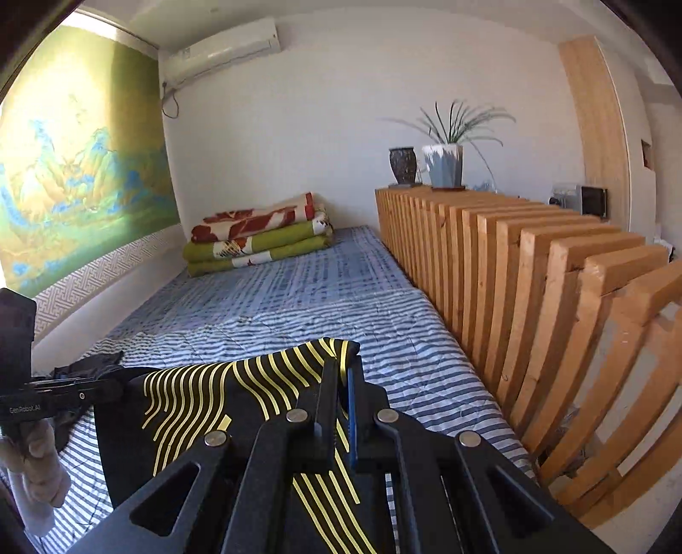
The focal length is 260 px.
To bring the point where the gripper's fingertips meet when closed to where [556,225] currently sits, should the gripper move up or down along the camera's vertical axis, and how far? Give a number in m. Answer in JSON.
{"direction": "up", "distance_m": 0.136}

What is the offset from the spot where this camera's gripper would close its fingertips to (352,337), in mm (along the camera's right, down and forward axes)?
(23, 59, 475)

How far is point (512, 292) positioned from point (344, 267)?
2.626 feet

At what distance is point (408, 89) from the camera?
134.4 cm

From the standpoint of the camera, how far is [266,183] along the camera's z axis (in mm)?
1615

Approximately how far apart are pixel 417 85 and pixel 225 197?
1550mm

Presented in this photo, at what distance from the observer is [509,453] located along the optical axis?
26.7 cm

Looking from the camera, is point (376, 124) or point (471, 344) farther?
point (376, 124)

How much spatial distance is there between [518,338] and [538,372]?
0.06 metres

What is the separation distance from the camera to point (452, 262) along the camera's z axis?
513mm

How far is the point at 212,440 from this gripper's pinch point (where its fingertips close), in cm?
7.8

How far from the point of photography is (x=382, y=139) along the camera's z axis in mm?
1514

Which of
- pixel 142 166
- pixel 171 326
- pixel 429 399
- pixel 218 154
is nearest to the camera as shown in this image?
pixel 429 399

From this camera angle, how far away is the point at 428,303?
0.69 m

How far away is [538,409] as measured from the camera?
26.5cm

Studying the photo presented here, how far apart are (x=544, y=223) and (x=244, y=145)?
1780 millimetres

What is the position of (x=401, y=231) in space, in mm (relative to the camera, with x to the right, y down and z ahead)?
(214, -233, 929)

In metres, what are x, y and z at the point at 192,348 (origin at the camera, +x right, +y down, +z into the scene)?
(-0.438, 0.155, 0.674)

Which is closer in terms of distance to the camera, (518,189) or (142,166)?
(142,166)

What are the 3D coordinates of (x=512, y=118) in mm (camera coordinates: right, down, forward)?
(1322, -1376, 1382)

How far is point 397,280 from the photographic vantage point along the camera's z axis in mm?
880

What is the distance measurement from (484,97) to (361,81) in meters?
0.92

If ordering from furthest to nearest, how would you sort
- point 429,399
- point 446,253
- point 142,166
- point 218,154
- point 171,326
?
1. point 218,154
2. point 142,166
3. point 171,326
4. point 446,253
5. point 429,399

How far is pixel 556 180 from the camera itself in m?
1.54

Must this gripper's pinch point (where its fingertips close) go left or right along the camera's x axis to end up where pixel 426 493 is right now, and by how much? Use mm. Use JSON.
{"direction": "right", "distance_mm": 18}

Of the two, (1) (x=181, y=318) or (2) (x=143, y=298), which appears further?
(2) (x=143, y=298)

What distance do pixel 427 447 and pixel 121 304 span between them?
1487 millimetres
